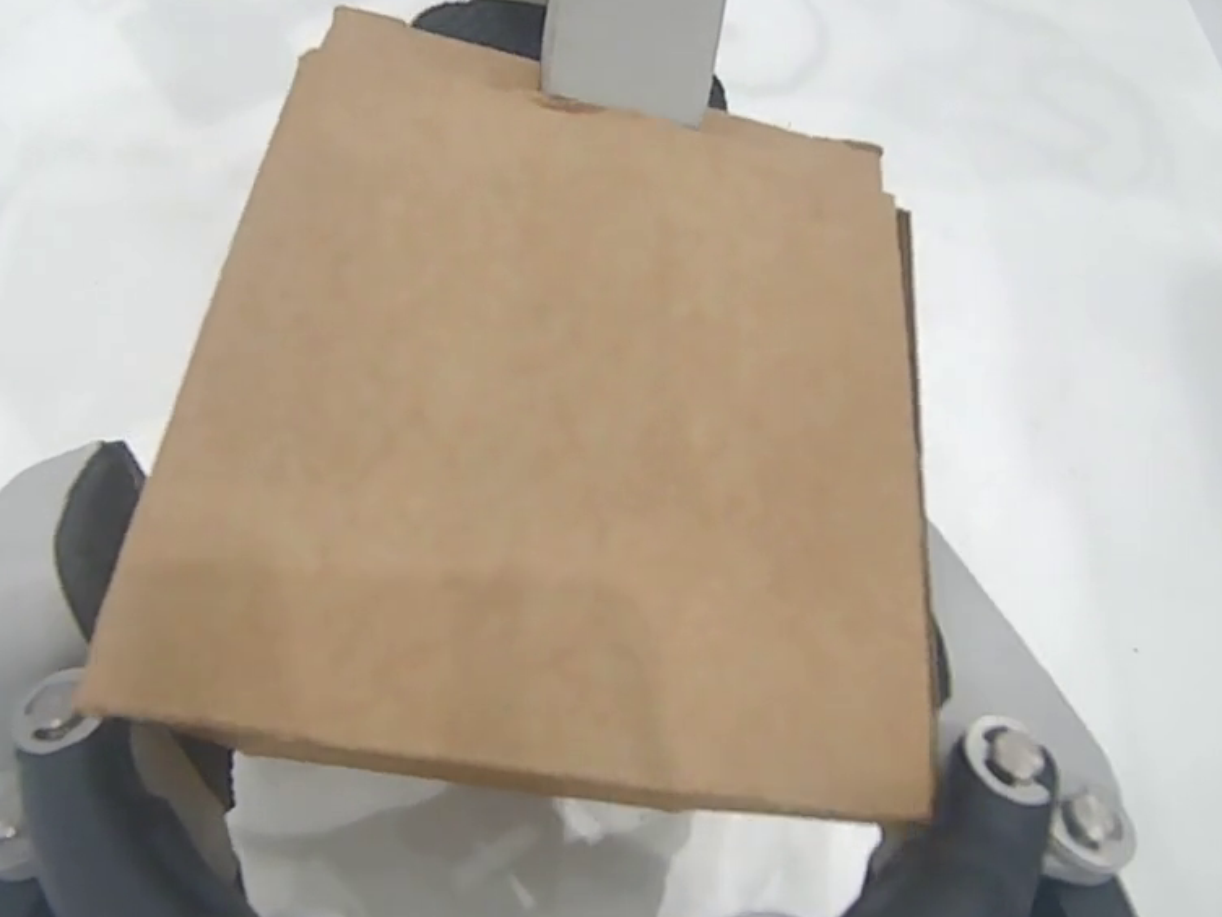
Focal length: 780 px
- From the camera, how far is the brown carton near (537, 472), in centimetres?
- Estimated at 7.9 centimetres.
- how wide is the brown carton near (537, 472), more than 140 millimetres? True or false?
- false
